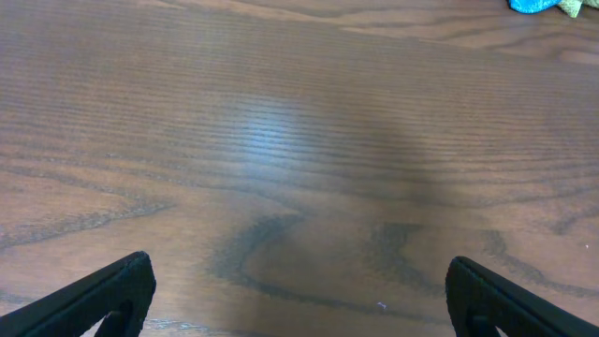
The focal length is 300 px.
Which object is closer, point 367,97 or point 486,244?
point 486,244

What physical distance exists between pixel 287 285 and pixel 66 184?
0.477ft

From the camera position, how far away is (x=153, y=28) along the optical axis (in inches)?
9.84

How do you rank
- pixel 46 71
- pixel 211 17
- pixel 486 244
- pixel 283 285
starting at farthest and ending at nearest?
pixel 211 17 → pixel 46 71 → pixel 486 244 → pixel 283 285

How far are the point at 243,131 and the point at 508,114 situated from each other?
0.22 meters

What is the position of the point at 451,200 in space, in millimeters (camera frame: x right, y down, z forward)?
(107, 23, 208)

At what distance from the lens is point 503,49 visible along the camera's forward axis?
0.29 meters

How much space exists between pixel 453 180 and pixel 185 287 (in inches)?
7.44

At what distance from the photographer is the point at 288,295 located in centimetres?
16.8

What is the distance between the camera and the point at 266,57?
0.25m

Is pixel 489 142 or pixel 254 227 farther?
pixel 489 142

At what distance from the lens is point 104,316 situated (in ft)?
0.25

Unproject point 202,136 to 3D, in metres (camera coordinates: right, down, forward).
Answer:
(-0.065, -0.021, 0.208)

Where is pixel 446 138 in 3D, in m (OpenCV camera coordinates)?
(0.116, -0.023, 0.234)

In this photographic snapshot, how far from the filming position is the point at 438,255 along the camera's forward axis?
0.19 m

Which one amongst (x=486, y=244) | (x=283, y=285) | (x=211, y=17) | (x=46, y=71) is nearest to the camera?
(x=283, y=285)

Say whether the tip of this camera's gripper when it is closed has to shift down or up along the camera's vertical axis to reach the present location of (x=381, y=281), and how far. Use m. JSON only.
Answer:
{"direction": "down", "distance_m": 0.032}

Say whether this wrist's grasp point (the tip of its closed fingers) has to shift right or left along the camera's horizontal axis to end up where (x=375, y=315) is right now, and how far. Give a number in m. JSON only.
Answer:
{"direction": "right", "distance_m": 0.044}

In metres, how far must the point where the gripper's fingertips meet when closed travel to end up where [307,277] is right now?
0.08

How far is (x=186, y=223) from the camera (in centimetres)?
18.0

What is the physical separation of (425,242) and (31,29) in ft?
1.08

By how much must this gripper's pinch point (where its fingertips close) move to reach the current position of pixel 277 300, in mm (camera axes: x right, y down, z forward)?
(-10, 38, 72)

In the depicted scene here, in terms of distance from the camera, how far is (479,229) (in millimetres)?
201

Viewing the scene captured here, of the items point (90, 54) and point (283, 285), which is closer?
point (283, 285)

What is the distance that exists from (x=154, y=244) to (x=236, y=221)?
1.86 inches

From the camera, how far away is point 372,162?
0.706 feet

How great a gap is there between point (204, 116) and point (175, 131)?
0.89 inches
